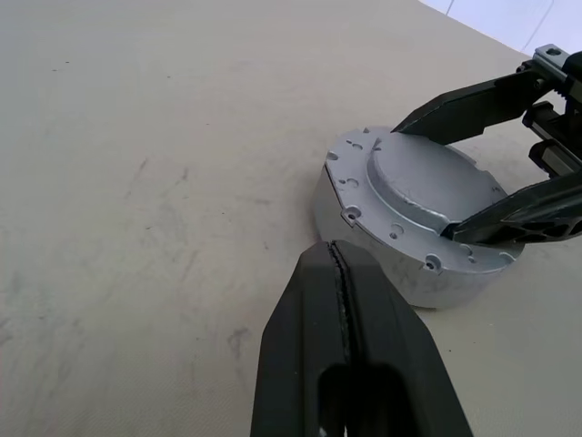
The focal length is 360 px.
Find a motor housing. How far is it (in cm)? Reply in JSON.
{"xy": [413, 232], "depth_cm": 13.9}
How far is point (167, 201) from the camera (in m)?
0.17
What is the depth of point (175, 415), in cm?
10.6
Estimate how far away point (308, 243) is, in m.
0.17
